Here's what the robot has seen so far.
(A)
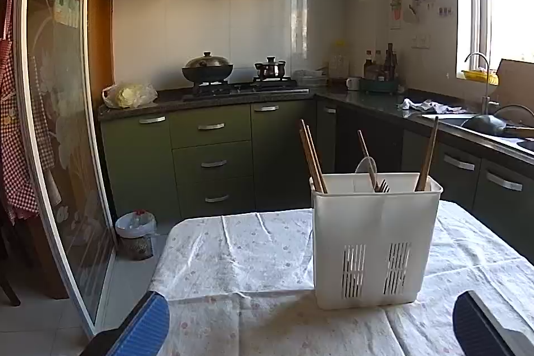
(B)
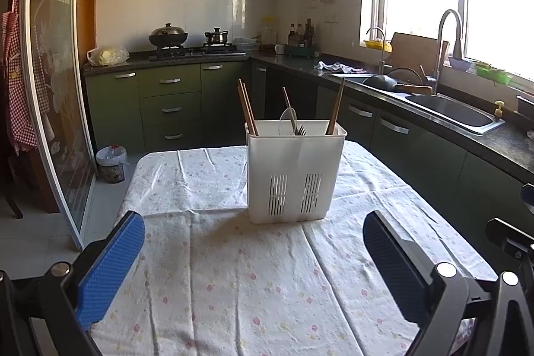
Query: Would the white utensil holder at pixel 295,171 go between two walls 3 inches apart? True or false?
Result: False.
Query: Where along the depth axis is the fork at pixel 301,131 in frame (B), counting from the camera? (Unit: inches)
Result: 15.4 inches.
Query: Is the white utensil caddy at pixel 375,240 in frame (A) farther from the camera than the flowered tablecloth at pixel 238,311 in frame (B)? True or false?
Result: True.
